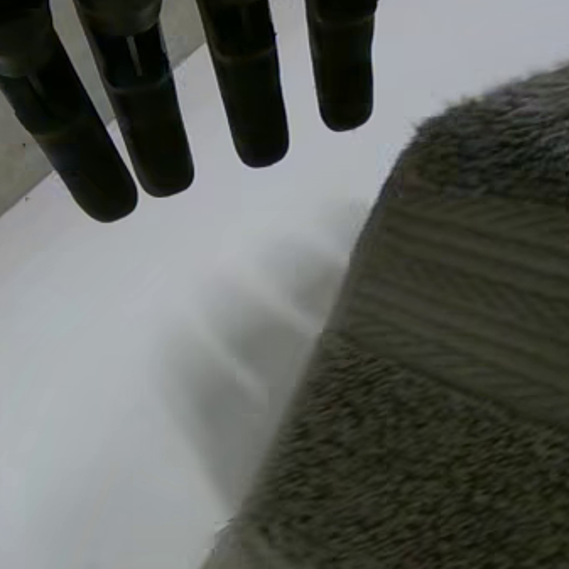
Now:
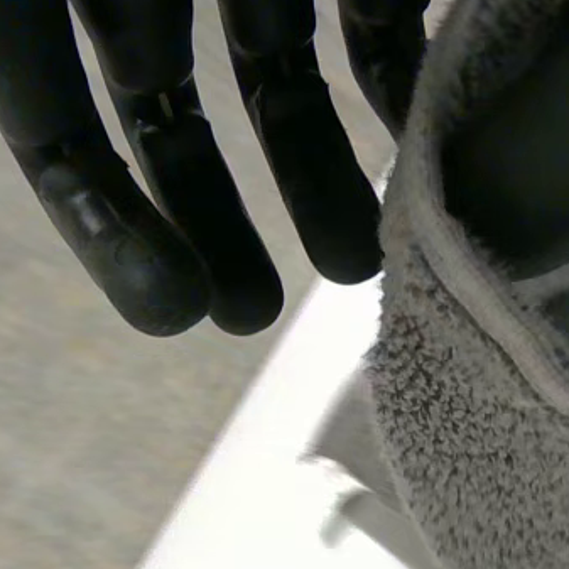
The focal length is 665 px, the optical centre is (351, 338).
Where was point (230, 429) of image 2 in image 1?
[26, 201]
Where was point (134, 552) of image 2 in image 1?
out of view
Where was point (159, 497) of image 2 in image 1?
out of view
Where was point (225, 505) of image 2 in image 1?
out of view
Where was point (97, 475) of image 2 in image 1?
out of view
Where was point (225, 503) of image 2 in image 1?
out of view
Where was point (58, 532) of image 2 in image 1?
out of view
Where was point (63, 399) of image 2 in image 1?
out of view
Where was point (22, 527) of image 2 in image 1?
out of view
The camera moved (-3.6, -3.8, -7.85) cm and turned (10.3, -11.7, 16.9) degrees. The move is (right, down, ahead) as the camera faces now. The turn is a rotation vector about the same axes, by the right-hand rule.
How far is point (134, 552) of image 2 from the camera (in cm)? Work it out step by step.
In image 1: out of view, so can't triangulate
Depth ≈ 64.8 cm
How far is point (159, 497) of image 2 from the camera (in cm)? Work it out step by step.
In image 1: out of view, so can't triangulate
Depth ≈ 65.3 cm
